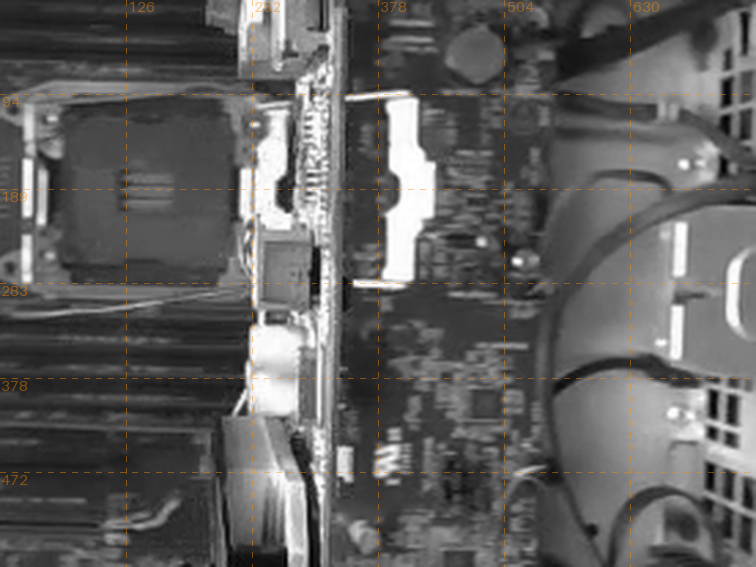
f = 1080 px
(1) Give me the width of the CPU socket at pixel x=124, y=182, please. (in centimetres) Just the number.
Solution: 7.9
